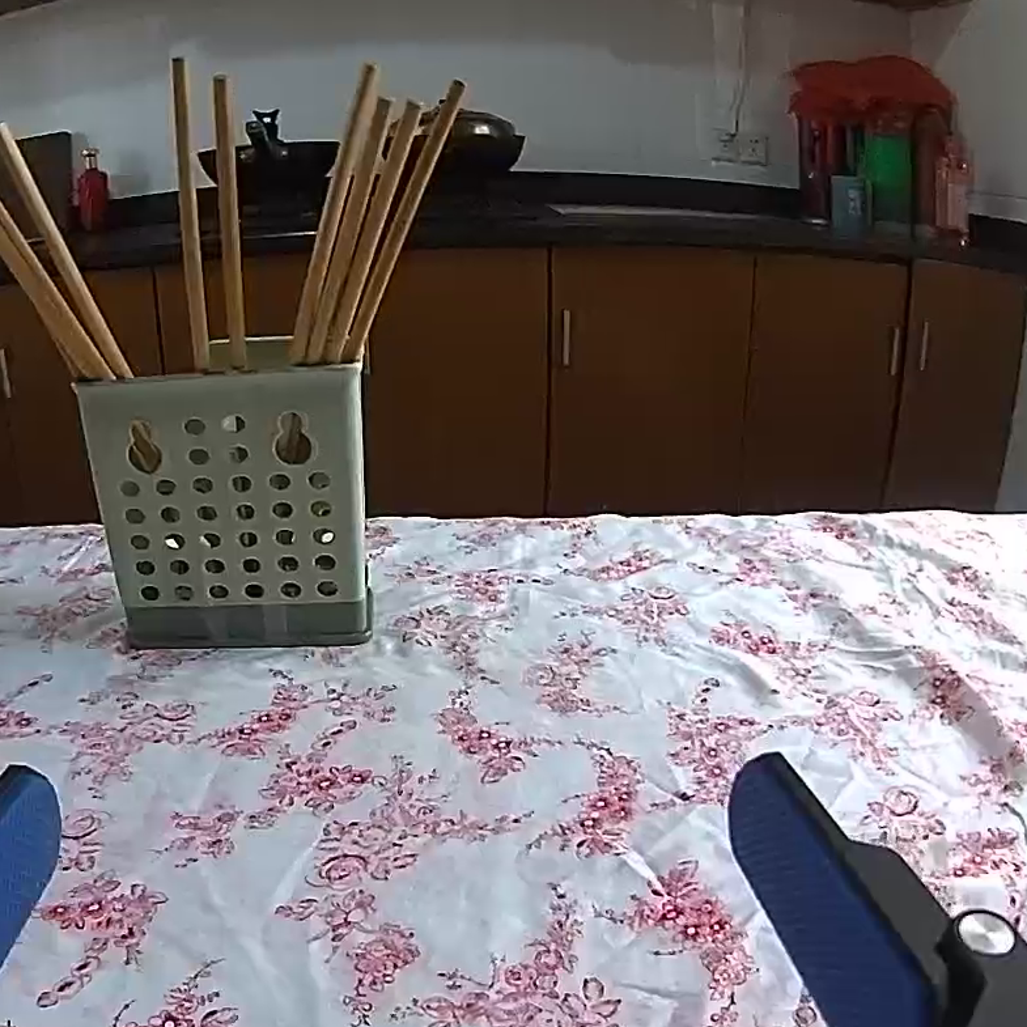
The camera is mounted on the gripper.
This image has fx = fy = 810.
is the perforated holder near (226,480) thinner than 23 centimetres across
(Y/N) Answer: Y
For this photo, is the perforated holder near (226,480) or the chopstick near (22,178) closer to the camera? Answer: chopstick
